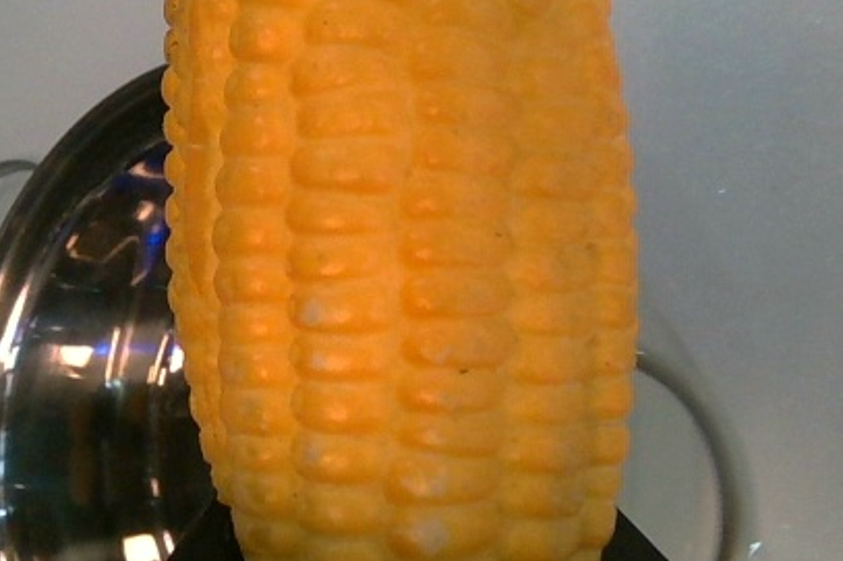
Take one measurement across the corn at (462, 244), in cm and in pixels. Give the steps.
Real size ~ 4.4 cm
Edges: (168, 244), (636, 244)
Apparent size = 636 - 168 = 468 px
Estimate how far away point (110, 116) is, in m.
0.289
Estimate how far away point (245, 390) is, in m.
0.070
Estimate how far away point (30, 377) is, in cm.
32.9
